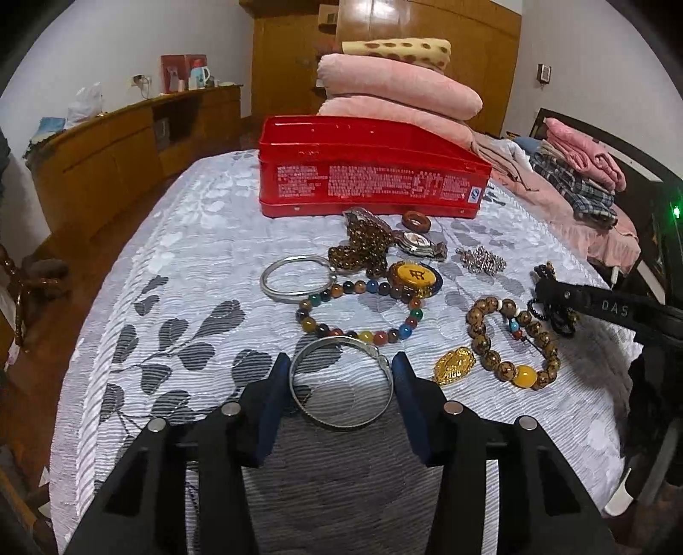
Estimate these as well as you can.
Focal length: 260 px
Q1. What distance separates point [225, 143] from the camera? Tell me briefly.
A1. Estimated at 2.108 m.

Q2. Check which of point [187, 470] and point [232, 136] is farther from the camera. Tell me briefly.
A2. Looks like point [232, 136].

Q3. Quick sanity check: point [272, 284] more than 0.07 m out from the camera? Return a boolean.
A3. true

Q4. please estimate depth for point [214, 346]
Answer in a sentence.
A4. That's 0.126 m.

